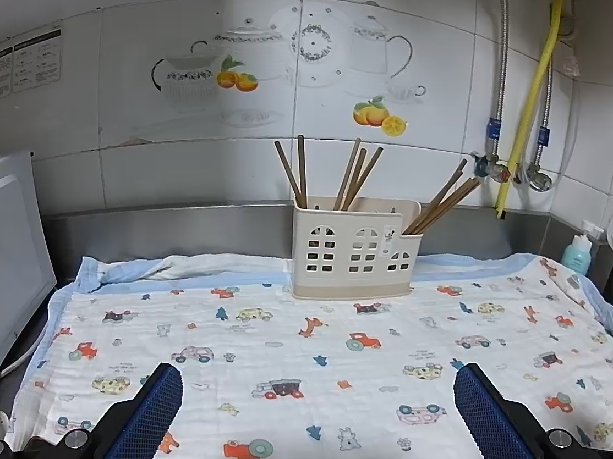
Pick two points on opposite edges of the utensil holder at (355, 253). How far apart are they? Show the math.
True span ≈ 15.5 cm
Edge pixels: (355, 298), (358, 198)
Span in pixels = √((358 - 355)² + (298 - 198)²) = 100 px
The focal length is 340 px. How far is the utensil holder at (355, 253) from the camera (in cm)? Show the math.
Distance from the camera = focal length · true span / span in pixels = 340 · 15.5 / 100 = 52.7 cm
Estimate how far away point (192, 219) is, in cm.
52.5
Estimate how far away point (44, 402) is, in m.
0.267
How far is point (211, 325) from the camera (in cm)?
43.8
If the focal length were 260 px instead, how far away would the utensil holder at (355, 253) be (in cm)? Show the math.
Distance from the camera = focal length · true span / span in pixels = 260 · 15.5 / 100 = 40.3 cm
